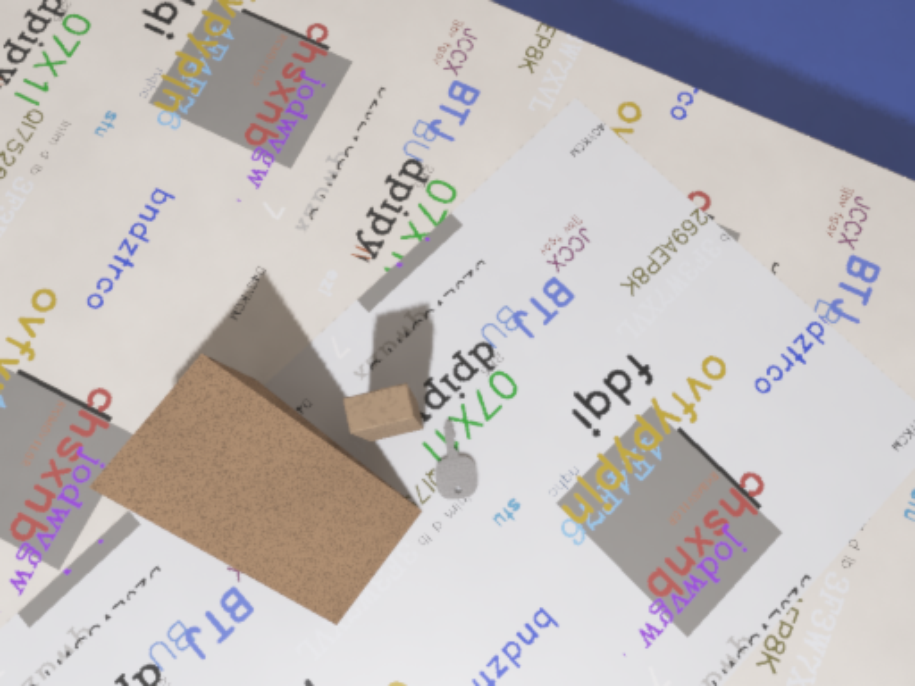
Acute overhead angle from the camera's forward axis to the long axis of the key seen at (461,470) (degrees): 6
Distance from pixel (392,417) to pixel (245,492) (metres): 0.09
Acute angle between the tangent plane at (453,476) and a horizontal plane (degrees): 0
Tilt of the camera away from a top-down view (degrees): 11
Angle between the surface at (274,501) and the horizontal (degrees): 34
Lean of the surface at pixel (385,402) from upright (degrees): 90
